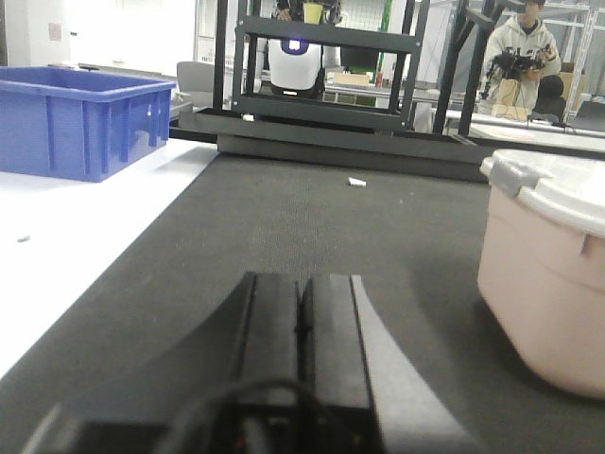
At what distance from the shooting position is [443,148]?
1034 mm

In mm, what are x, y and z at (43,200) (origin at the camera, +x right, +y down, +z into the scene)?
(-372, -8, 706)

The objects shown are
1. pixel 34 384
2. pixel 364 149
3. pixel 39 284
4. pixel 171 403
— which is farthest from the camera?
pixel 364 149

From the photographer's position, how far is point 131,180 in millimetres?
831

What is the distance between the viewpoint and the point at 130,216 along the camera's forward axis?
67.2 cm

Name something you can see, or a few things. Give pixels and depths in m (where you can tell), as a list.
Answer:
- person (526,57)
- blue crate (81,123): 0.779 m
- white bin (549,273): 0.344 m
- dark rack (322,67)

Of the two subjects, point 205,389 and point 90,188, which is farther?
point 90,188

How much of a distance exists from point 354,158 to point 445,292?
58.6cm

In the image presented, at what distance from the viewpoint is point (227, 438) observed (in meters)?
0.07

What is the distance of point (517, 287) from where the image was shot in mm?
391

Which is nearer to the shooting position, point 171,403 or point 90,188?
point 171,403

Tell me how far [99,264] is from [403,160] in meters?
0.74

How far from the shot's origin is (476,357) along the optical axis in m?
0.39

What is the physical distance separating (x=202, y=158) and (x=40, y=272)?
0.56m

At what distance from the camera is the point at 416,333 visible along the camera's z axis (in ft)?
1.38

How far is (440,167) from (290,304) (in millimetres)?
1019

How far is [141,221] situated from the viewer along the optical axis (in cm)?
64.8

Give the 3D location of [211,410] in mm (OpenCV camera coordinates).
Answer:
(-11, 28, 65)
